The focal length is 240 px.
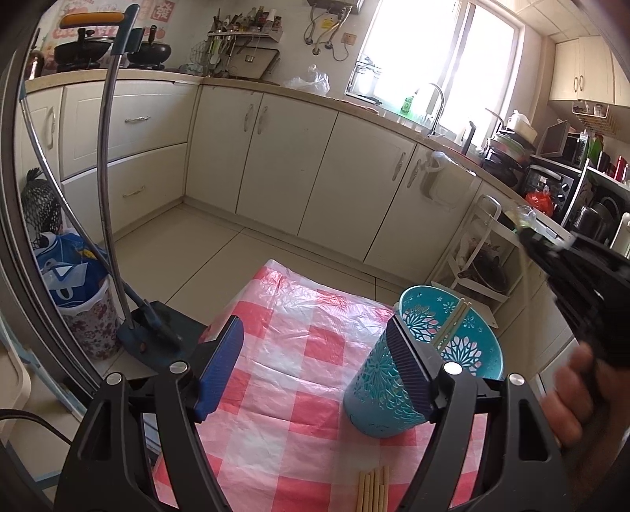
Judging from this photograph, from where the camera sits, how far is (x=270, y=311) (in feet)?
1.126

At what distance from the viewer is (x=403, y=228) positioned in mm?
1121

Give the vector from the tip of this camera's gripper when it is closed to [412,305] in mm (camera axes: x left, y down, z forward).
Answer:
(-106, 18, 110)

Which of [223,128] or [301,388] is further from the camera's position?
[223,128]

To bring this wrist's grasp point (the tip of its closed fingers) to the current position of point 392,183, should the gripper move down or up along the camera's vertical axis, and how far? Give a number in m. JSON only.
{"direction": "up", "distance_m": 0.364}

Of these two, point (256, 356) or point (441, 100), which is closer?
point (256, 356)

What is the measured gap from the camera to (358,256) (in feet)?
4.146

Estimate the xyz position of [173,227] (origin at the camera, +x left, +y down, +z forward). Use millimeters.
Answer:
(752, -151, 1140)

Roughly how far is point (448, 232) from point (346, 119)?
2.359 ft

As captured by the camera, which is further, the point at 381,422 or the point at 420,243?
the point at 420,243

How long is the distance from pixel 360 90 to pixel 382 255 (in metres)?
1.096

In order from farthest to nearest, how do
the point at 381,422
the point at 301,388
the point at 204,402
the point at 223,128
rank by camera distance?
the point at 223,128, the point at 301,388, the point at 381,422, the point at 204,402

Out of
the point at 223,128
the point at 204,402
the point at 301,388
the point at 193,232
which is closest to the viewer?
the point at 204,402

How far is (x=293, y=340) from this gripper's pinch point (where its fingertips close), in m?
0.206

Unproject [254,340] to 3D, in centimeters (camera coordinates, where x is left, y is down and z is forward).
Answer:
(7.6, 10.9, 29.4)

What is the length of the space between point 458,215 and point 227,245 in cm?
116.1

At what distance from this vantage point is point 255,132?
1038mm

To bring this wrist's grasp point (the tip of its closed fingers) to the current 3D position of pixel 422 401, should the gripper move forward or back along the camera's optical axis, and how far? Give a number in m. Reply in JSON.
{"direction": "back", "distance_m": 0.062}

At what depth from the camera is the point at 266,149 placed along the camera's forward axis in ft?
3.524

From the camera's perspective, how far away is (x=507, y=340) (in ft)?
2.697

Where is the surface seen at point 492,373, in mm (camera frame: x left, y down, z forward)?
(-178, 117, 170)

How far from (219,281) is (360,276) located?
734mm

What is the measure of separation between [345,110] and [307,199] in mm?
469

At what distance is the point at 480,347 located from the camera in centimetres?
21.1

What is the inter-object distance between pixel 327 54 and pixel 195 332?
67.08 inches

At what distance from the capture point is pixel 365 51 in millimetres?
1149

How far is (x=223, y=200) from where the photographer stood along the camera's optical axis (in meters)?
1.265
